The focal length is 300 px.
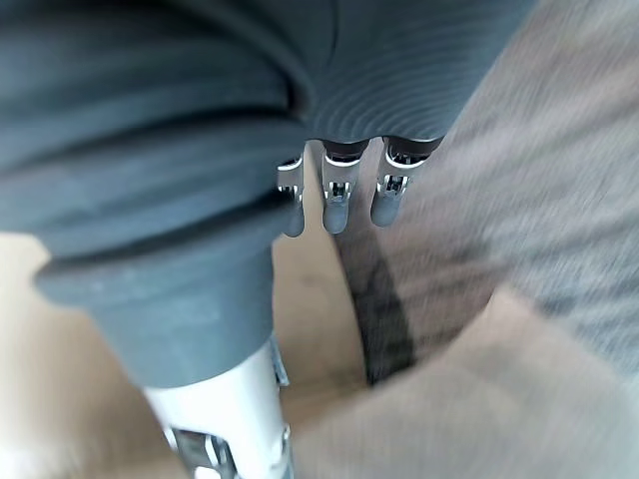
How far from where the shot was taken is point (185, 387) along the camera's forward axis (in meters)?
0.06

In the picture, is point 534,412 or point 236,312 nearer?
point 236,312

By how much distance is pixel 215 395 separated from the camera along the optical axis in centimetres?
6.6

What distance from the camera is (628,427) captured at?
0.21 m

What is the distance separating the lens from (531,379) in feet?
0.79

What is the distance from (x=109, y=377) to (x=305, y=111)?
0.679 ft

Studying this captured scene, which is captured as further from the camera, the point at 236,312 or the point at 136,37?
the point at 236,312

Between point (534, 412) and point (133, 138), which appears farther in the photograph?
point (534, 412)

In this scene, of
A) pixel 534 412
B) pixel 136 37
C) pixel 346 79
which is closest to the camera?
pixel 136 37

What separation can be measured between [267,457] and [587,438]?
0.847 feet

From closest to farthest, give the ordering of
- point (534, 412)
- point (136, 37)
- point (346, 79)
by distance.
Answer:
1. point (136, 37)
2. point (346, 79)
3. point (534, 412)

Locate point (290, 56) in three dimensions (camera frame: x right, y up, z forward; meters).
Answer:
(-0.004, 0.033, 0.050)

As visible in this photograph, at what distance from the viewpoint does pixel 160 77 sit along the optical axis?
0.133 ft

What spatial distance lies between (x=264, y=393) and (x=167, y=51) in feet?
0.23

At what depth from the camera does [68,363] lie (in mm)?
182

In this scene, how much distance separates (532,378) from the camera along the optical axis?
0.792ft

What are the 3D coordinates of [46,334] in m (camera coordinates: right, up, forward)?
(-0.162, -0.050, 0.182)

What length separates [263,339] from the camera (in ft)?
0.24

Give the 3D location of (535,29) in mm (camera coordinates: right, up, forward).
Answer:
(215, 215, 286)

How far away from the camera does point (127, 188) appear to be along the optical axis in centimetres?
4.4

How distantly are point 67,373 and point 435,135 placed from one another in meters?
0.23

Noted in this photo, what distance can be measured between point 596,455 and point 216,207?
0.976ft

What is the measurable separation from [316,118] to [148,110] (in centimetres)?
4.5
